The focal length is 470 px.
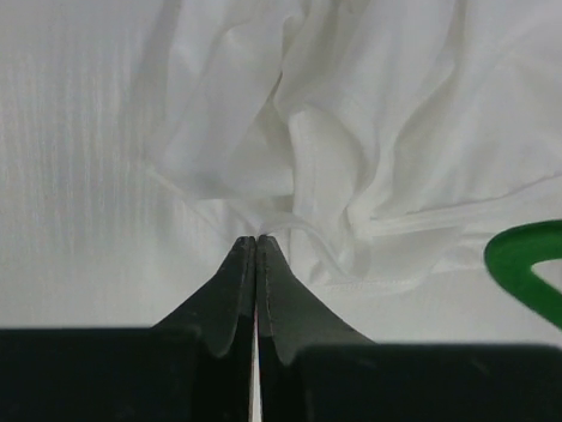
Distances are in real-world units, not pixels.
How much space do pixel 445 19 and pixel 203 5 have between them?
0.086 metres

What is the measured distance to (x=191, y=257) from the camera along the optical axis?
7.76 inches

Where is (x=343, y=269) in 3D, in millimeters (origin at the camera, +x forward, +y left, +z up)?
(208, -27, -25)

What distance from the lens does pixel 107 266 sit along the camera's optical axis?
0.186 metres

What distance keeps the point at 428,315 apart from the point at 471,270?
3.3 centimetres

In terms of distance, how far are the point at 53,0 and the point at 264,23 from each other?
7.3 cm

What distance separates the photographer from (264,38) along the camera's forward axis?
0.163 meters

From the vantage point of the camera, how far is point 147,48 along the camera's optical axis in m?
0.167

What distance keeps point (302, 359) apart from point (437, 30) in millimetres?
153

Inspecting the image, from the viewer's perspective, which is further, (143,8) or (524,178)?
(524,178)

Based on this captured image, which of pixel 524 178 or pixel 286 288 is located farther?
pixel 524 178

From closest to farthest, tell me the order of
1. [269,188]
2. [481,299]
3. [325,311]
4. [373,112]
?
[325,311] → [373,112] → [269,188] → [481,299]

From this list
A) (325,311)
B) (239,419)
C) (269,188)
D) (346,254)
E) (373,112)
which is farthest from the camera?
(346,254)

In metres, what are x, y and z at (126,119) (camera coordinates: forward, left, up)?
(0.172, 0.058, 0.035)

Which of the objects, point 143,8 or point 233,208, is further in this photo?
point 233,208

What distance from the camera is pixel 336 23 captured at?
0.157 metres

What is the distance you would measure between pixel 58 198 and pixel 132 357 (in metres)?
0.158

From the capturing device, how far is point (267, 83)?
6.51 inches

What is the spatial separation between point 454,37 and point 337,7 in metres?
0.044

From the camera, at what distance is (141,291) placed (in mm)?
194

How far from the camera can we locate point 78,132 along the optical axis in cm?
16.7

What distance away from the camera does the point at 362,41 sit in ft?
0.479

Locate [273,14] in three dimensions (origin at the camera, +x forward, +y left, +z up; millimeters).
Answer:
(160, 3, 68)
